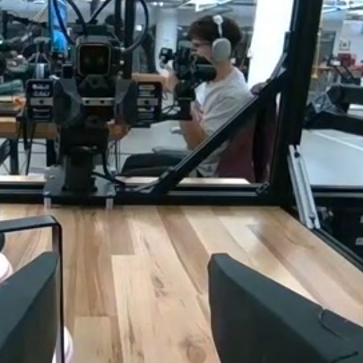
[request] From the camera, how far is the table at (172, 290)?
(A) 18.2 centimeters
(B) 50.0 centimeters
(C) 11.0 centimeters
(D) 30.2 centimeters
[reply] (B)
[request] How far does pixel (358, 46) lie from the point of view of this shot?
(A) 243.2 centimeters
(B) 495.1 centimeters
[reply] (B)
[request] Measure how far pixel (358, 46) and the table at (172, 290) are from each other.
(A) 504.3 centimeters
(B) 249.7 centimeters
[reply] (A)
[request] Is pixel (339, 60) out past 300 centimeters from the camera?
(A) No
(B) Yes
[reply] (B)
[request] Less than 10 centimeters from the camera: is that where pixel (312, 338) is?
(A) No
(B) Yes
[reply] (B)
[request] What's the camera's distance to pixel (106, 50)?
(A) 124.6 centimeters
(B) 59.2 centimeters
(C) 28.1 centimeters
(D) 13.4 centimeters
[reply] (B)
